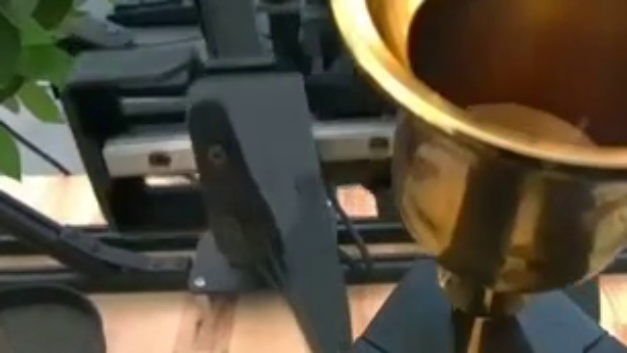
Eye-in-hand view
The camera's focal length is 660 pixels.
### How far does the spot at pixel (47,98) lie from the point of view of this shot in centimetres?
35

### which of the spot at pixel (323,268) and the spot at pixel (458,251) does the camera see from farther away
spot at pixel (323,268)

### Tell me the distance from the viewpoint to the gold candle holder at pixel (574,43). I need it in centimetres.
8

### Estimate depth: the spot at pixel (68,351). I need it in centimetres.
44

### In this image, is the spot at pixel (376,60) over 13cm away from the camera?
no

